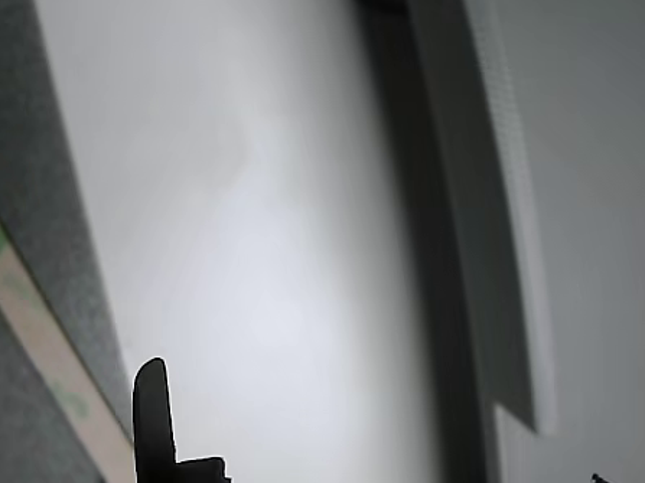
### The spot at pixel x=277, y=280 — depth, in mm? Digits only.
270

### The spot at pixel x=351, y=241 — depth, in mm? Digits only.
275

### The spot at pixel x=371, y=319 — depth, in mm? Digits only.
282

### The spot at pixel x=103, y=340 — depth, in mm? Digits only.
256

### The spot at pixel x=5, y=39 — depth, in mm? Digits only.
234

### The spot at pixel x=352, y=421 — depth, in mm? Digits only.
286

